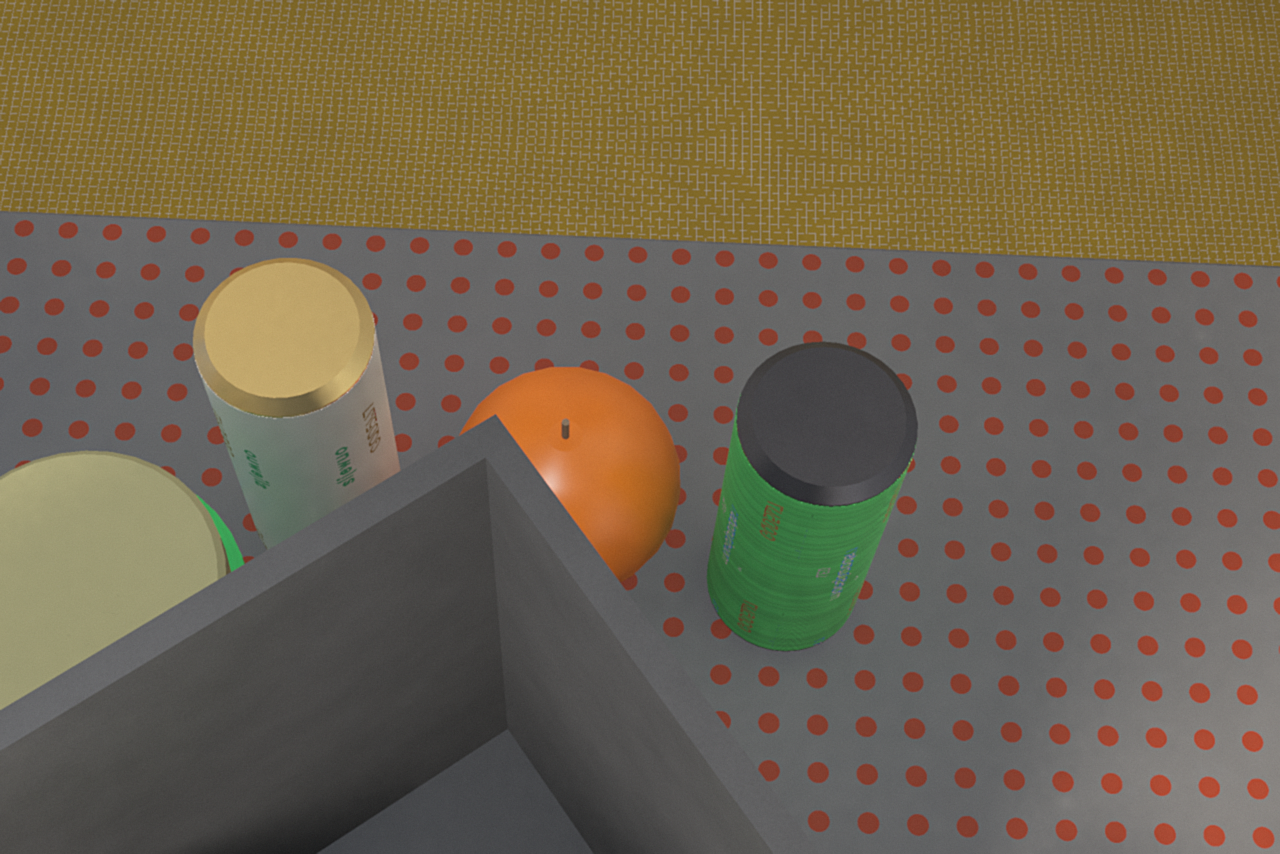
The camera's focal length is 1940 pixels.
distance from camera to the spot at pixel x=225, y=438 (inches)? roughly 24 inches
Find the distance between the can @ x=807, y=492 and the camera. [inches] roughly 22 inches
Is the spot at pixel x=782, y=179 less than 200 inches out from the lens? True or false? true
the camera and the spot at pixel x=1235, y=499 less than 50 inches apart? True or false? true
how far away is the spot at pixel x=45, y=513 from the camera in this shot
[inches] roughly 21 inches
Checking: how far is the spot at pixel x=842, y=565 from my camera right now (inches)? roughly 24 inches
